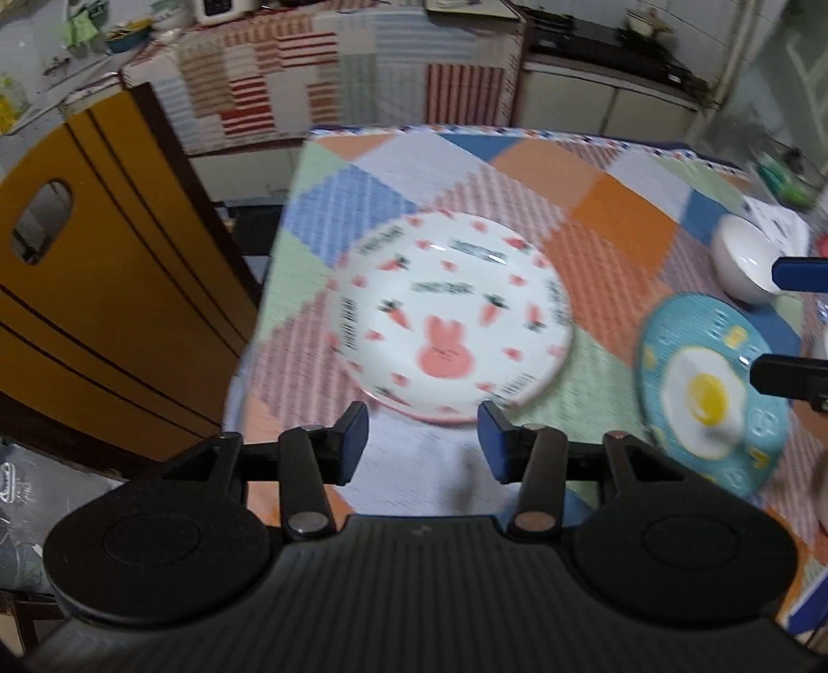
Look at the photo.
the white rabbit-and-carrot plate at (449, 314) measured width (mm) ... 197
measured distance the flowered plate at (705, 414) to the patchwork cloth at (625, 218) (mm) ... 255
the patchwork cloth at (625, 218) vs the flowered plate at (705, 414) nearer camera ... flowered plate
